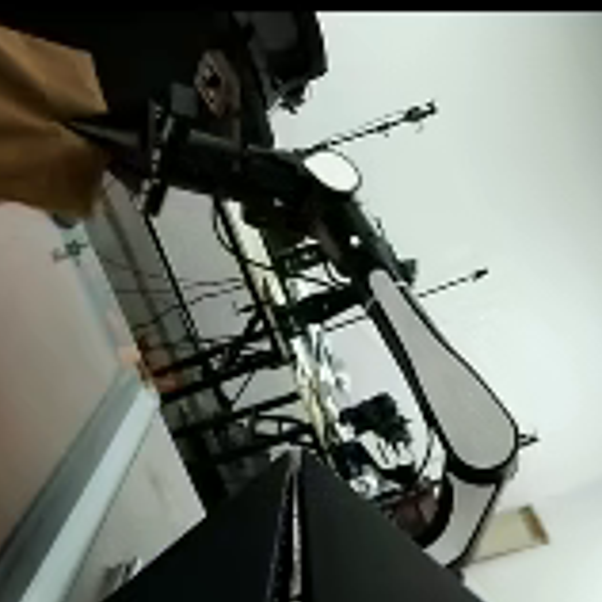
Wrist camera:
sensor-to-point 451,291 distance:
15 feet
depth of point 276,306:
9 feet
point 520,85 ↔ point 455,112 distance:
1 foot
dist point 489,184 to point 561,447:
5 feet
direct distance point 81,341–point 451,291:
12 feet
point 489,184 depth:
14 feet
